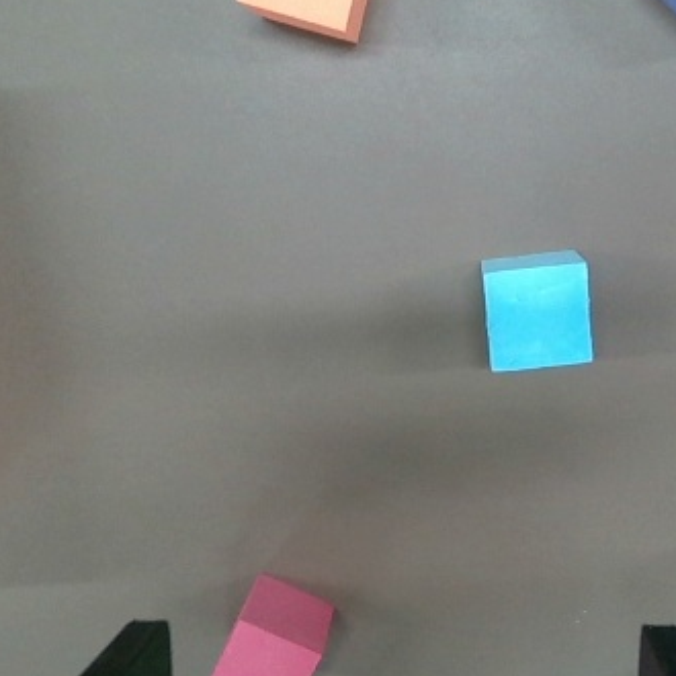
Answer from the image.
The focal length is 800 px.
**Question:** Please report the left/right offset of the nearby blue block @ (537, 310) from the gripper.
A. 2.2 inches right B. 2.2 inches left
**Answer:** A.

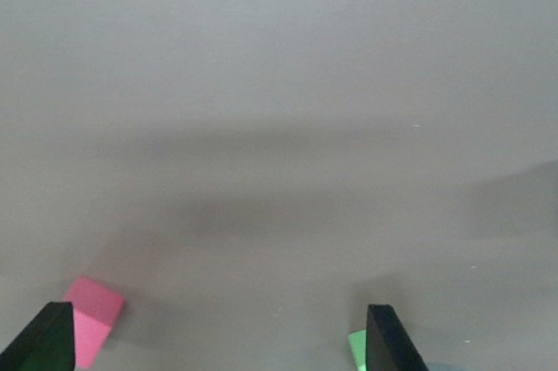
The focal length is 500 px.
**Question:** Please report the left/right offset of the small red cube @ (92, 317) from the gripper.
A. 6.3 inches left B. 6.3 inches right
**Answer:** A.

